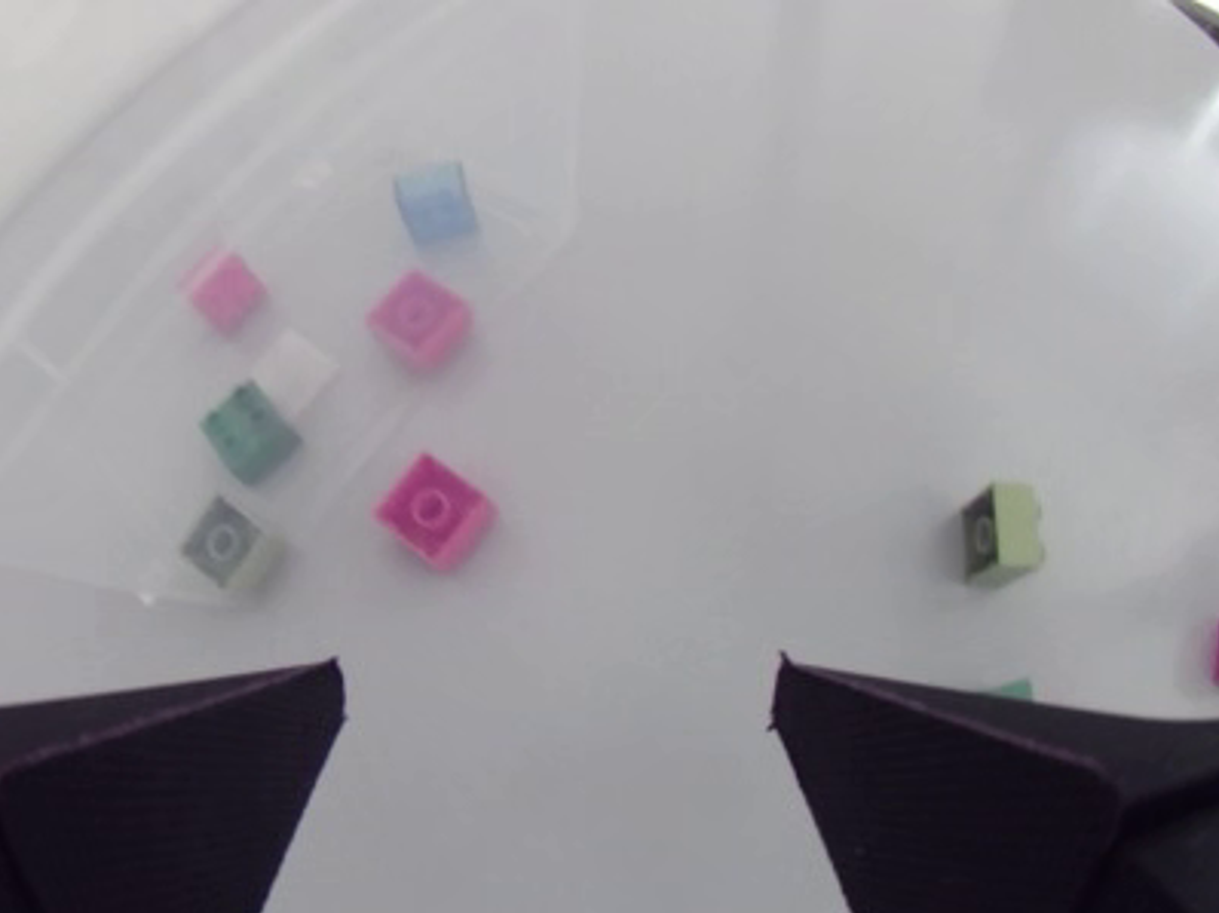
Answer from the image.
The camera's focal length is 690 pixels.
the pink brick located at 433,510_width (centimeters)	4
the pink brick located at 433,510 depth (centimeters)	25
